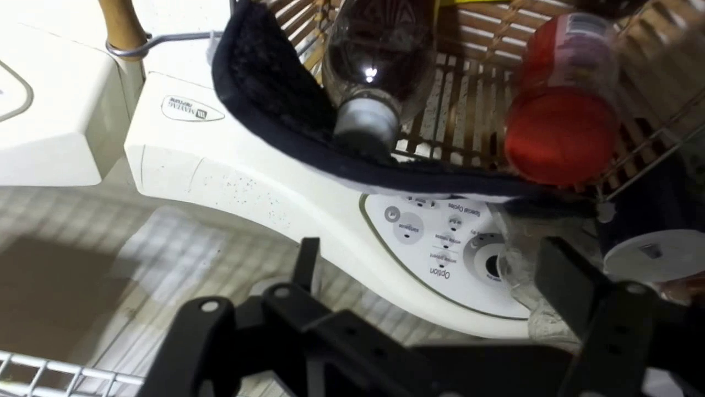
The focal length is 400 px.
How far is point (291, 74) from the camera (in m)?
0.183
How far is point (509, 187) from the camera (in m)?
0.178
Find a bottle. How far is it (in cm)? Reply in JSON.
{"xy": [380, 51], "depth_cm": 20.2}
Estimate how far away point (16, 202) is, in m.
0.674
